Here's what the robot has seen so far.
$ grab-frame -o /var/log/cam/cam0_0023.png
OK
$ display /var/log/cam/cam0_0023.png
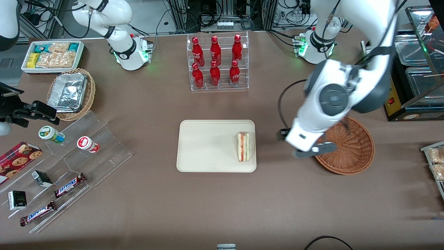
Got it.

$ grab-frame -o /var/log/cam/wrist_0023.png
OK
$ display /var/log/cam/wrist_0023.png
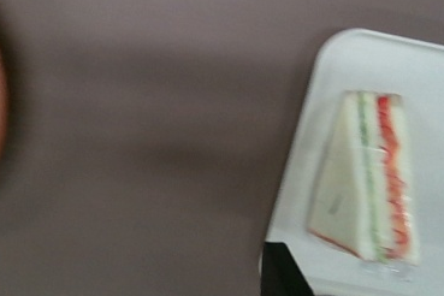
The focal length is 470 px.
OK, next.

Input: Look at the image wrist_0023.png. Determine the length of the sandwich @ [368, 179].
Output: 14.1 centimetres
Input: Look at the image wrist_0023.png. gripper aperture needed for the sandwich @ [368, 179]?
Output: 8.1 centimetres
